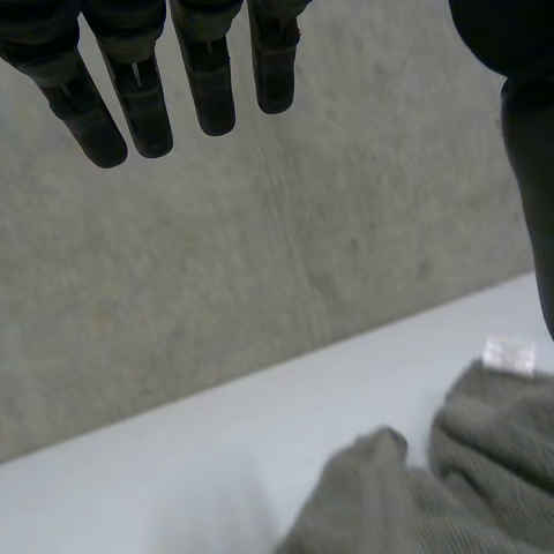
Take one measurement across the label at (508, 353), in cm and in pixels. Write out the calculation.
True size ~ 3.4 cm
Opposite edges: (505, 370), (512, 338)
Apparent size = sqrt((512 - 505)**2 + (370 - 338)**2) = 33 px
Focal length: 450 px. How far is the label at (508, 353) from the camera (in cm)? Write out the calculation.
Distance = focal length * true size / apparent size = 450 * 3.4 / 33 = 46.4 cm
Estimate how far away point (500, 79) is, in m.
0.756
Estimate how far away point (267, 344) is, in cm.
71.4
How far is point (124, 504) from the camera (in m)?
0.488
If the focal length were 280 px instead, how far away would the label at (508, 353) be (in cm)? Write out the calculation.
Distance = focal length * true size / apparent size = 280 * 3.4 / 33 = 28.8 cm
